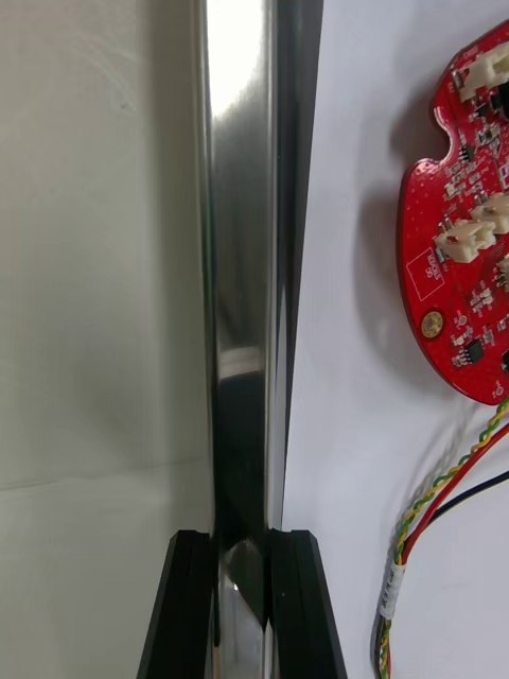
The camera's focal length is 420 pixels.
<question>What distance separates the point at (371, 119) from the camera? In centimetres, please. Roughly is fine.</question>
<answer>The point at (371, 119) has a depth from the camera of 9 cm.</answer>
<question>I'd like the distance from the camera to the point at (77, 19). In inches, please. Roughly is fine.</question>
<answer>The distance from the camera to the point at (77, 19) is 3 in.</answer>
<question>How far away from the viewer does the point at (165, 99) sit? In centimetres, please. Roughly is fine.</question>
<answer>The distance between the lens and the point at (165, 99) is 8 cm.</answer>
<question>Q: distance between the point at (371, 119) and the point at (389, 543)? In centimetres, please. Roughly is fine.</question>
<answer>The estimated distance from the point at (389, 543) to the point at (371, 119) is 13 cm.</answer>
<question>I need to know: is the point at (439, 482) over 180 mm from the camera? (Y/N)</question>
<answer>N</answer>
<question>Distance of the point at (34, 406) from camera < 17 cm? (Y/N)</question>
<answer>Y</answer>
